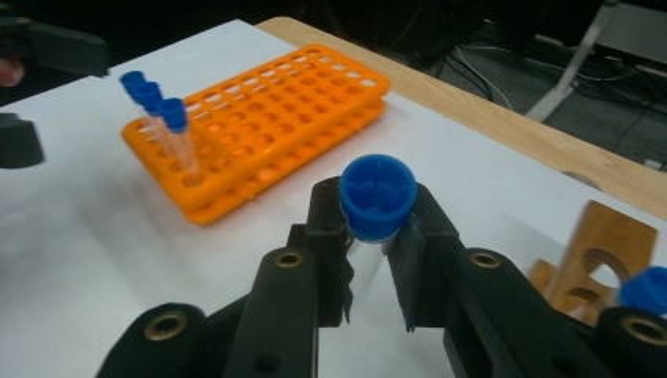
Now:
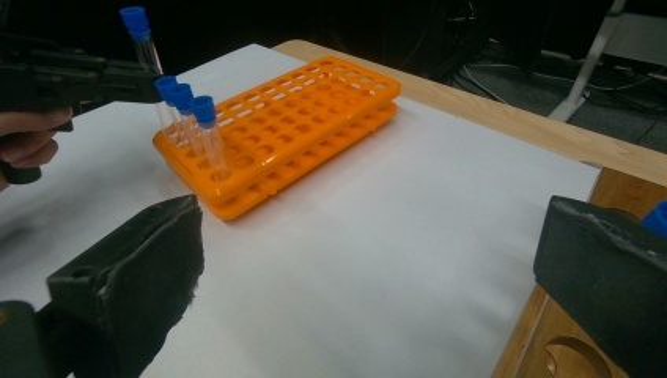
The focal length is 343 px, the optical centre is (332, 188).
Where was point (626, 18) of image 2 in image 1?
[622, 8]
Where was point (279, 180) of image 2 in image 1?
[257, 183]
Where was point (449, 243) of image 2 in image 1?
hidden
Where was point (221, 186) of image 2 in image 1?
[193, 192]
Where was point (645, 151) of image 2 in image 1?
[629, 164]
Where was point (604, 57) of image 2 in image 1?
[597, 47]
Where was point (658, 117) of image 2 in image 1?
[641, 111]
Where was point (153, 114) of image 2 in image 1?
[125, 95]
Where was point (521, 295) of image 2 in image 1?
hidden
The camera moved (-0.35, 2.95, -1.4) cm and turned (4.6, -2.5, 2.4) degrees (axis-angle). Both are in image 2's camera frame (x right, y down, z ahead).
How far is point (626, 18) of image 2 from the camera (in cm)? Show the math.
In image 1: (622, 8)
Lens distortion: small
With the camera's turn undone = (622, 8) rotated by (-4.6, 2.5, -2.4) degrees = (629, 24)
Parallax in y = 24 - 18 = 6 px, too small to triangulate
Estimated depth: about 123.6 cm
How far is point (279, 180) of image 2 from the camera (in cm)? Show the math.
In image 1: (257, 183)
Lens distortion: small
With the camera's turn undone = (257, 183) rotated by (-4.6, 2.5, -2.4) degrees = (273, 213)
Parallax in y = 213 - 180 = 33 px
Pixels from centre = 213 - 188 = 25 px
Depth = (focal length * move down - pixels from centre * move ahead) / parallax = (343 * 2.95 - 25 * (-1.4)) / 33 = (1011.85 - (-35)) / 33 = 1046.85 / 33 = 31.7 cm
